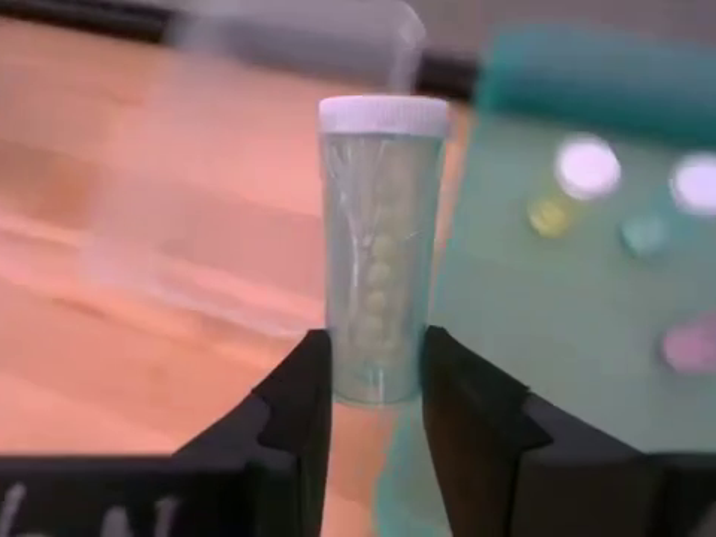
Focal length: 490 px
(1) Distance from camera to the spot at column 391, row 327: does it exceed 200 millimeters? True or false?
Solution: False.
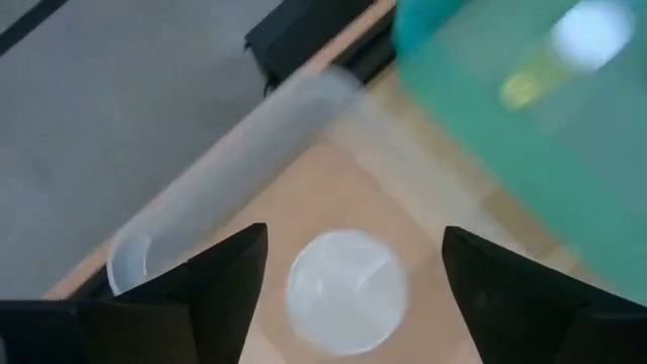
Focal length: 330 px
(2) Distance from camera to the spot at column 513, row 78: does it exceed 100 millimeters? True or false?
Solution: True.
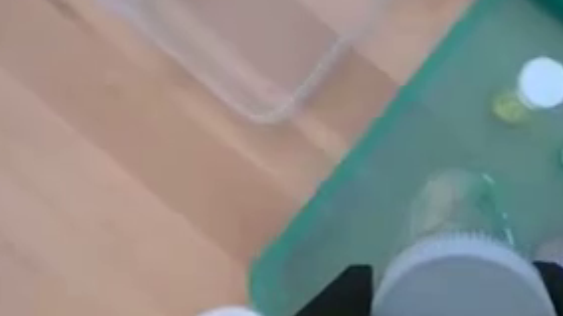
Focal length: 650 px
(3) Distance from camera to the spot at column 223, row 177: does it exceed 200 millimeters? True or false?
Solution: True.
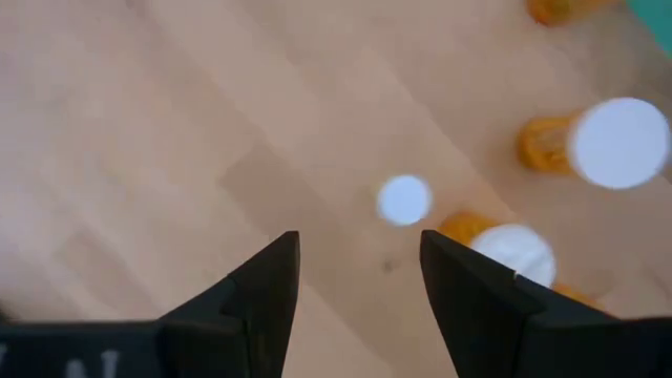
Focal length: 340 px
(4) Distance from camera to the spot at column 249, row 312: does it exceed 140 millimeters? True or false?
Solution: False.
